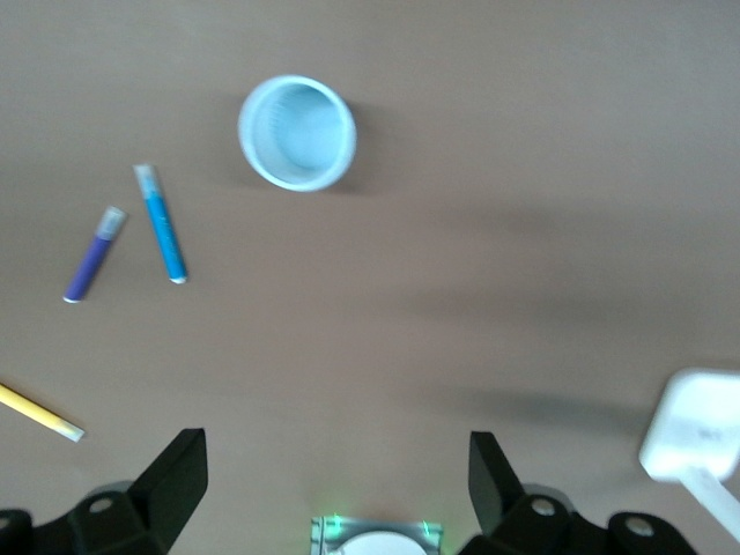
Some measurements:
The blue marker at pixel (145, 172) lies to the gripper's left.
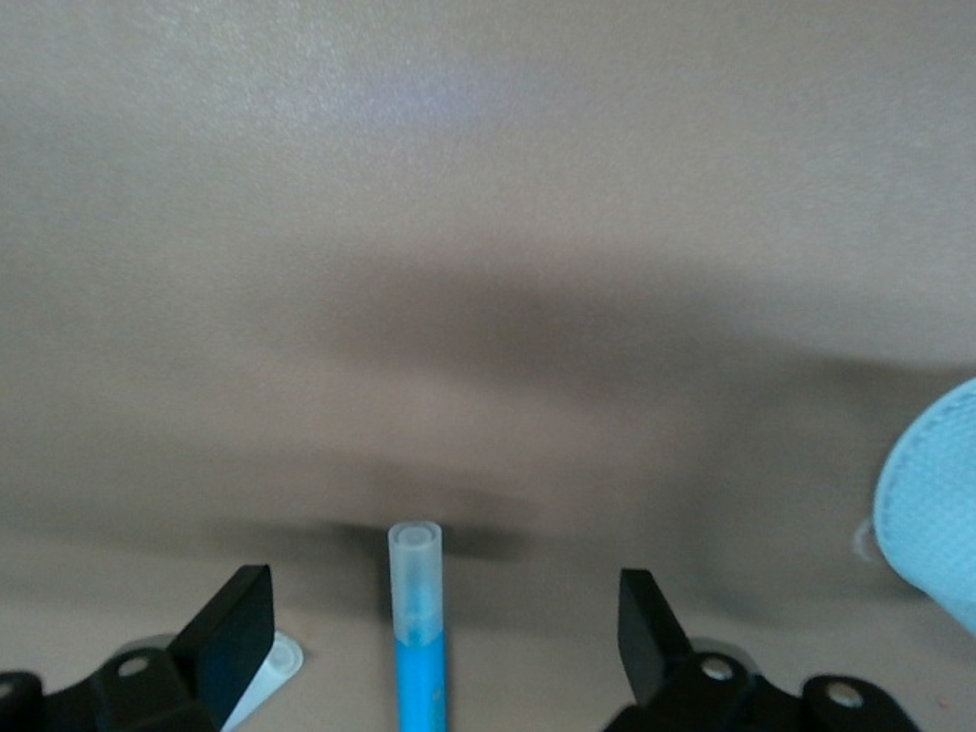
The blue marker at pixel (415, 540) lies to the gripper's left.
